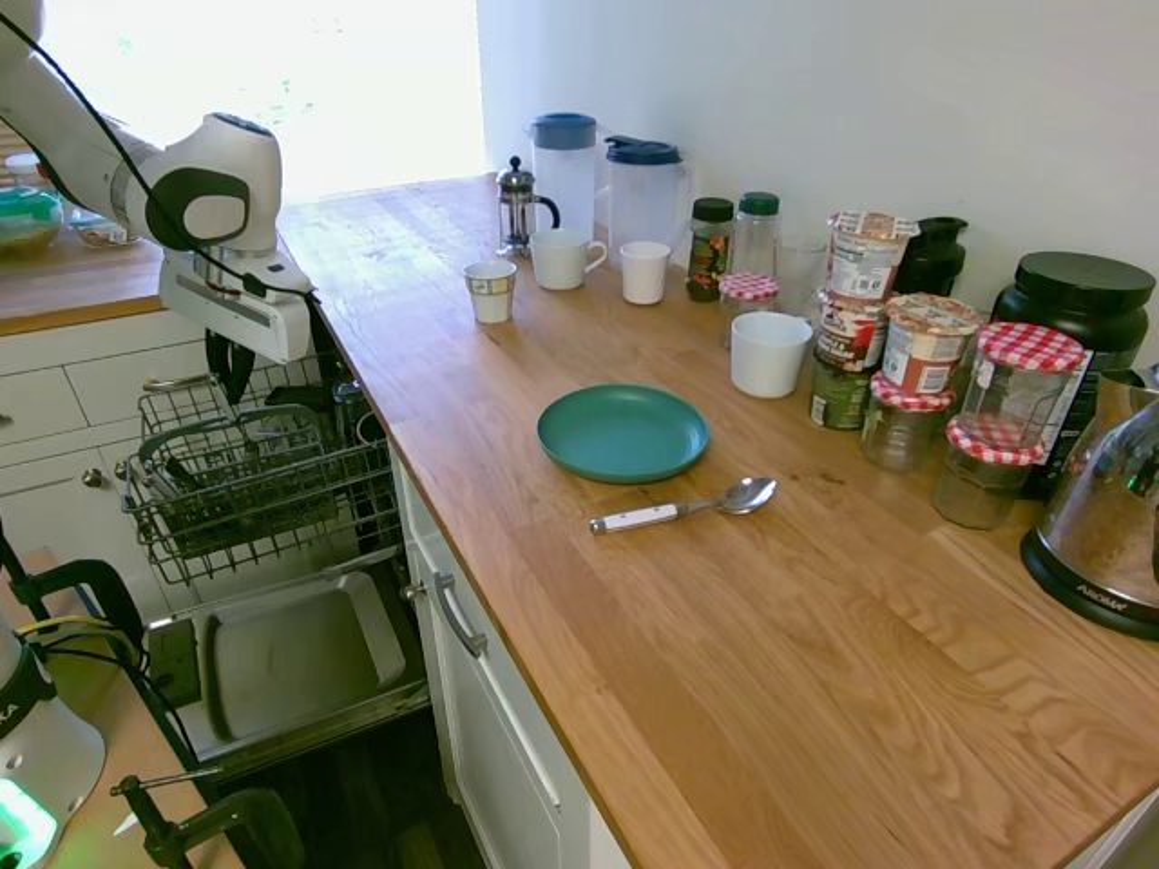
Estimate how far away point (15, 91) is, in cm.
61.5
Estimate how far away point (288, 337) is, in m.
0.821
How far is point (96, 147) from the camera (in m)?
0.686
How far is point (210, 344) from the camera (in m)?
0.880
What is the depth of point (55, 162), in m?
0.685
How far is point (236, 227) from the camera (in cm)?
74.0
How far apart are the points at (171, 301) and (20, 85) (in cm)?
28.8
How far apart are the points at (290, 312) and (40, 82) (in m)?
0.294
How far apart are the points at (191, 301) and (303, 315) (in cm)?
14.7
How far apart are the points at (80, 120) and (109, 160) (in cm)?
5.1
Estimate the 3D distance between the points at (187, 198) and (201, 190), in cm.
1.6
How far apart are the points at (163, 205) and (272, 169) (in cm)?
13.3
